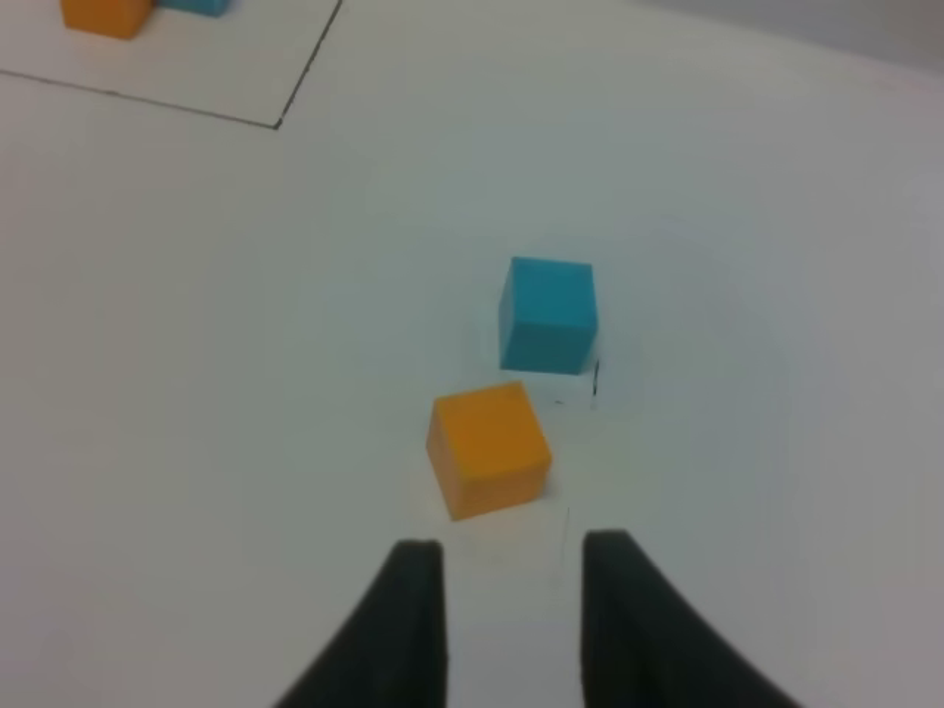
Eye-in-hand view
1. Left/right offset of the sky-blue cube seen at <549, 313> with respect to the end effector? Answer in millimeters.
34 right
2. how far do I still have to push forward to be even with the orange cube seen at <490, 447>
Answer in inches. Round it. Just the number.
9
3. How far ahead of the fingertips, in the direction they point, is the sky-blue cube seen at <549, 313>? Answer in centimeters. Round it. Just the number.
29
